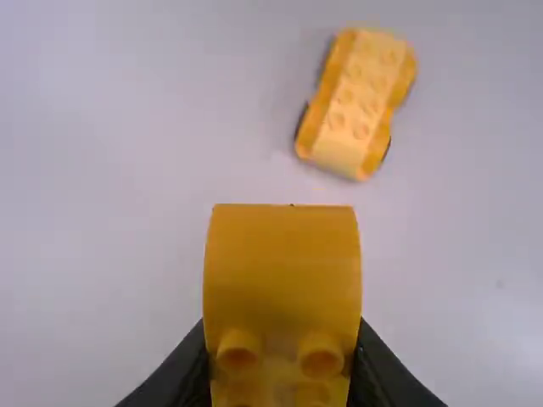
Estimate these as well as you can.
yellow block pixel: (282, 271)
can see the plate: no
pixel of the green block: not visible
